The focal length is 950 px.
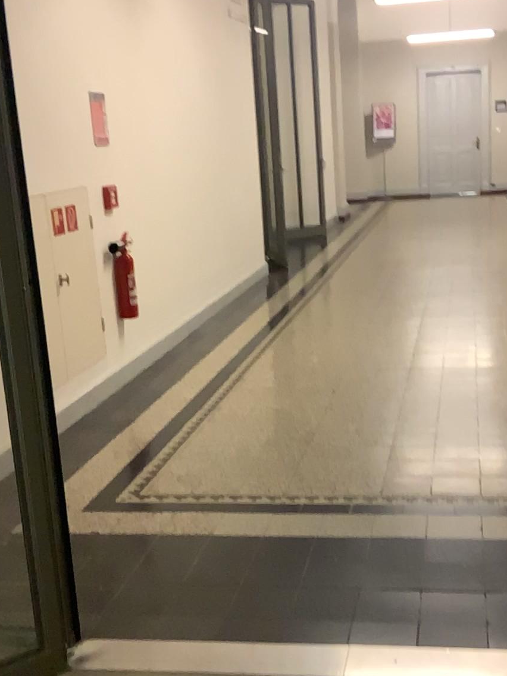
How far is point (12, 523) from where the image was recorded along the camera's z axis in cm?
404

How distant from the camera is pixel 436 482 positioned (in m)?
4.04

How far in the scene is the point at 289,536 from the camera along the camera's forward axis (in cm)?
363

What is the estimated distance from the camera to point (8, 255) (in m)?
2.50

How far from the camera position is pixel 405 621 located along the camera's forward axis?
291 cm

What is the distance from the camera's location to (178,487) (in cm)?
421

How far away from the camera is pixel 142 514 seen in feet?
12.9

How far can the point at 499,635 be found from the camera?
9.15 feet

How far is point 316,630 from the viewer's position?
114 inches
